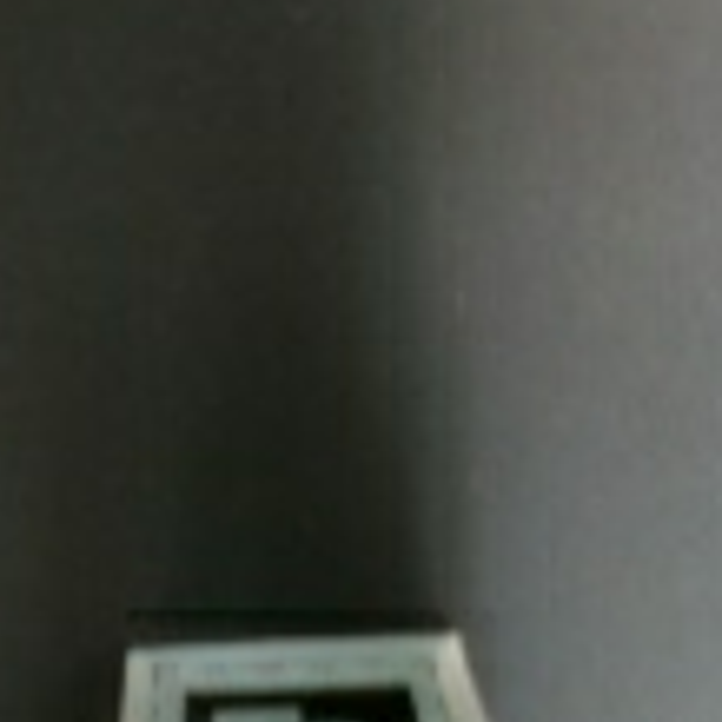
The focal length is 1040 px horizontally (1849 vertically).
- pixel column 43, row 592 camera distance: 9.4 centimetres
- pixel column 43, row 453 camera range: 9.2 centimetres
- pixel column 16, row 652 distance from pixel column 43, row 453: 1.1 centimetres
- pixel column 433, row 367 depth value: 9.7 centimetres
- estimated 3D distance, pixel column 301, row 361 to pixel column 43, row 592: 2.7 centimetres
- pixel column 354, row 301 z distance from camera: 9.5 centimetres
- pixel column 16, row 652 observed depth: 9.4 centimetres
